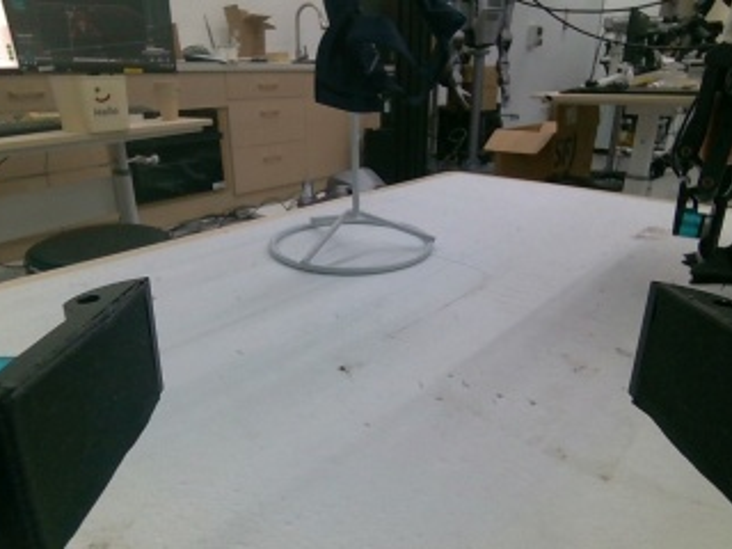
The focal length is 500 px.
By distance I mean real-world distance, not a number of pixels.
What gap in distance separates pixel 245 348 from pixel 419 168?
2.568m

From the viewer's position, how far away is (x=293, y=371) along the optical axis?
0.795 ft

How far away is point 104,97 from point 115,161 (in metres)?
0.563

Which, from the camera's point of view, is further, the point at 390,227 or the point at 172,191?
the point at 172,191

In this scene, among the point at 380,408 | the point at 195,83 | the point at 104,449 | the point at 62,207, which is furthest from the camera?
the point at 195,83

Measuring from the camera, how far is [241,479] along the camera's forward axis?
177mm

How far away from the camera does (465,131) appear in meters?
3.594

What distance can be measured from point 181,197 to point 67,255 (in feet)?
5.743

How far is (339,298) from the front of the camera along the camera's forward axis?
0.323m

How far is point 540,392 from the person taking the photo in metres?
0.230

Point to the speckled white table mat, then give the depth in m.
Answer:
(456, 344), 0.268 m

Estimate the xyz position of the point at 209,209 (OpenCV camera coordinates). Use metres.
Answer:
(-0.914, -0.380, 2.847)

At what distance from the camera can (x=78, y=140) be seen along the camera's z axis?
1.275 meters

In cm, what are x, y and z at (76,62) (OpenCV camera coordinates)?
(-96.9, -70.9, 160.3)

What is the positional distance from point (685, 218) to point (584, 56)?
13.725 ft

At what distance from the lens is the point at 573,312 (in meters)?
0.307

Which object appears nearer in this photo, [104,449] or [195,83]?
[104,449]

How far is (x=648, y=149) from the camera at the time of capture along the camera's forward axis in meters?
1.899
